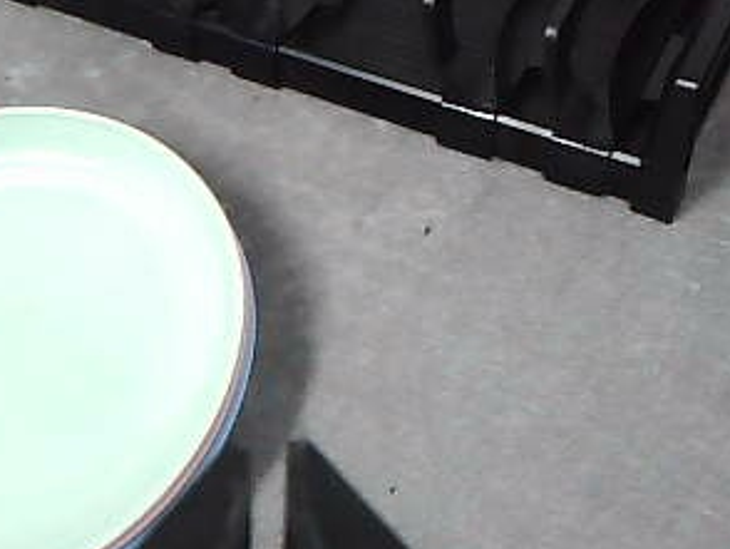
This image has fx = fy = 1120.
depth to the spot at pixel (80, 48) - 51.3 cm
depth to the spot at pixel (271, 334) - 42.6 cm
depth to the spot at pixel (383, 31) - 48.7 cm
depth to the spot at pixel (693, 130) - 40.0 cm
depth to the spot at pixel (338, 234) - 44.7 cm
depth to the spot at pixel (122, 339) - 41.9 cm
